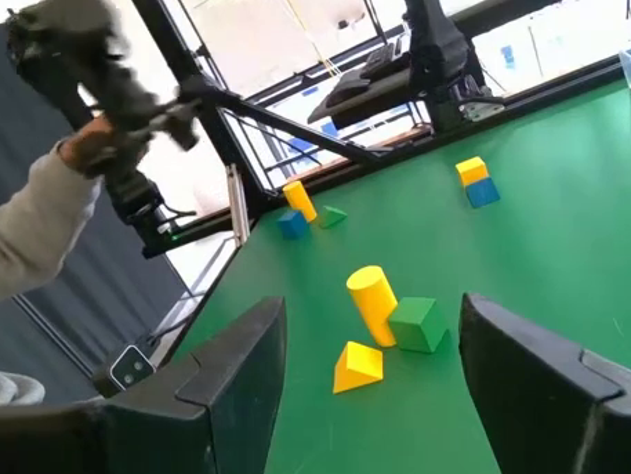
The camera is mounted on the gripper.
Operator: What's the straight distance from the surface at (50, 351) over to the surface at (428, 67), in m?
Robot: 1.924 meters
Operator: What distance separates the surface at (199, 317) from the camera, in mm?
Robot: 571 millimeters
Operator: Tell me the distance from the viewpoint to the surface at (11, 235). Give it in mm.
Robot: 514 millimeters
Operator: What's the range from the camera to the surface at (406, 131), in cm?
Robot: 78.7 centimeters
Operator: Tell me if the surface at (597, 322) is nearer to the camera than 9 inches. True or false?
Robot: False
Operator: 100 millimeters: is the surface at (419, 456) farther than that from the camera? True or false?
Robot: True
